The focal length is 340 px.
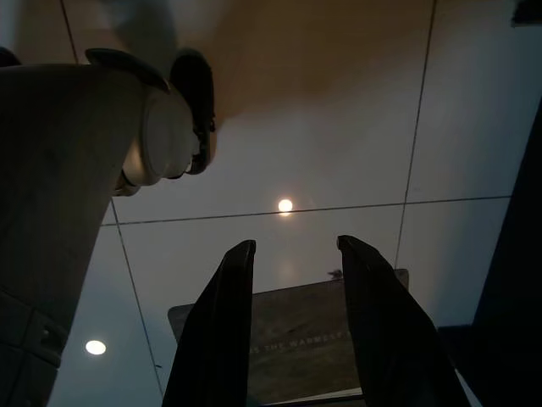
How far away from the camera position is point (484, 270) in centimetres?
69.9

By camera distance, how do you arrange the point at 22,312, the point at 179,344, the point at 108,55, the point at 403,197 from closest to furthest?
the point at 179,344 < the point at 22,312 < the point at 108,55 < the point at 403,197

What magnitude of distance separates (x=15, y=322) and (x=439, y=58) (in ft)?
1.972

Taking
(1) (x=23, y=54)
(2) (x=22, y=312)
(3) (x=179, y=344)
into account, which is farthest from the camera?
(1) (x=23, y=54)

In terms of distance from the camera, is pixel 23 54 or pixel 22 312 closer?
pixel 22 312

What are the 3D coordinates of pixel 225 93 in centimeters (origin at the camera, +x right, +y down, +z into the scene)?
(-6.9, -16.1, 52.7)

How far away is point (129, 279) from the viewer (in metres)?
0.661

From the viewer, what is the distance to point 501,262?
66.8 cm

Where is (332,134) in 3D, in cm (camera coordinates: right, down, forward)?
(10.2, -10.7, 57.0)

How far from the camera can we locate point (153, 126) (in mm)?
213

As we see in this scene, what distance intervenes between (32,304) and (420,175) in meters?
0.618

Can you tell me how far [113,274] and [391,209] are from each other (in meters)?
0.538

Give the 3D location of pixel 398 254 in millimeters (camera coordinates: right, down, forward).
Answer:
(252, 110, 676)

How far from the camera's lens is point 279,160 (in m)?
0.584

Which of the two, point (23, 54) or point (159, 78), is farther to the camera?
point (23, 54)

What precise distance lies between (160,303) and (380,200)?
0.473 meters

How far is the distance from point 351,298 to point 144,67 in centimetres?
19.9

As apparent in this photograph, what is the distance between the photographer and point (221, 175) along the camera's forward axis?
588 mm

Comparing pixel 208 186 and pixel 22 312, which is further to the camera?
pixel 208 186

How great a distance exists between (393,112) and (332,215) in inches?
8.13

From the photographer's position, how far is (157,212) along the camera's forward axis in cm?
60.9

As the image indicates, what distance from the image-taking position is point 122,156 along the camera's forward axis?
0.167 meters

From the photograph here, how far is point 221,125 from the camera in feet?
1.804
